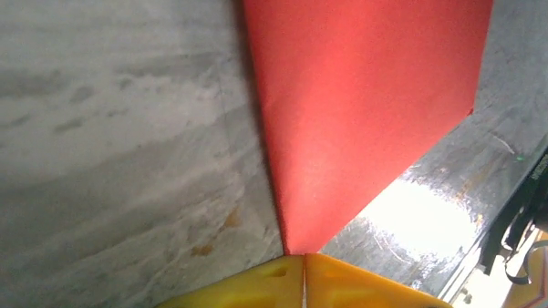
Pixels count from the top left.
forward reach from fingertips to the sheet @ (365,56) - 1.6 cm.
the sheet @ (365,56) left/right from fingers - 1.5 cm right.
